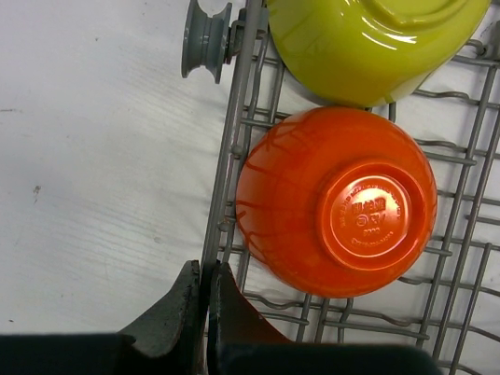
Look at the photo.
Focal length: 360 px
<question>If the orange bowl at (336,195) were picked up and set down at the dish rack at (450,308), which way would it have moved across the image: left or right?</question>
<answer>right</answer>
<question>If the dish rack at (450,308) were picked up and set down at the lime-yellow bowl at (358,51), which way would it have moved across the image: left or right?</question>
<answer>left</answer>
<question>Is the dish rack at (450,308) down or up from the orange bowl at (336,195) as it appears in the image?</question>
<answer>down</answer>
